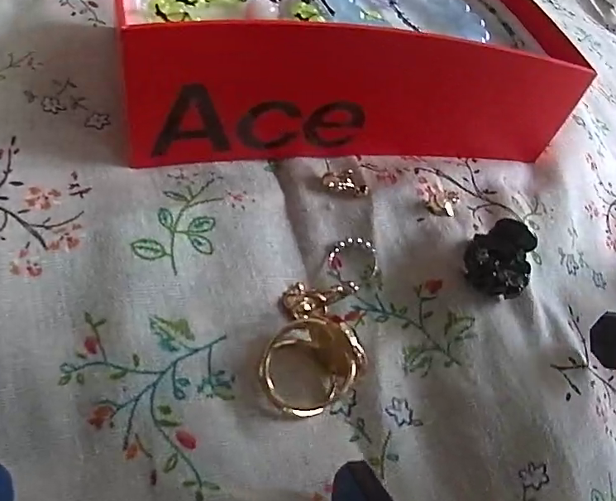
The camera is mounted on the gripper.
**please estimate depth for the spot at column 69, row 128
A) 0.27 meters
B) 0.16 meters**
B

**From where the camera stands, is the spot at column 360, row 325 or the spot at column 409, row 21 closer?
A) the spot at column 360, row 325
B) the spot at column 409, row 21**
A

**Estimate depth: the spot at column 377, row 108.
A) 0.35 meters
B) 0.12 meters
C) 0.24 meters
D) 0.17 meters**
D

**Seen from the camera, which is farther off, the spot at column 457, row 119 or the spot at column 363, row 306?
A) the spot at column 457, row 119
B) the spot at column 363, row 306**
A

